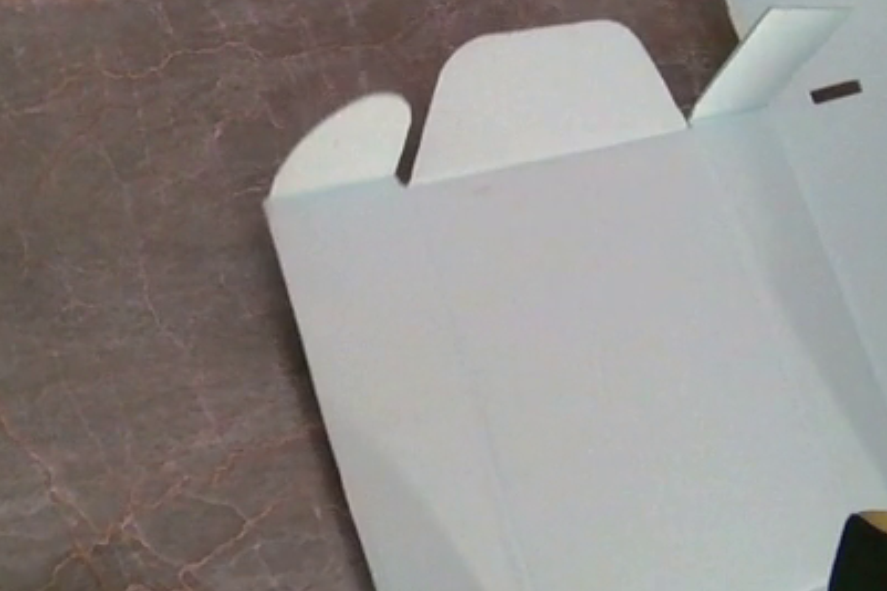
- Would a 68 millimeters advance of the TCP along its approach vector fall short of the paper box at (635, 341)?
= yes
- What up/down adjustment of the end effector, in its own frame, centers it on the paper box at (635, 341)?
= down 64 millimeters
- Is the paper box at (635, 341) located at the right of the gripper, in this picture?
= yes
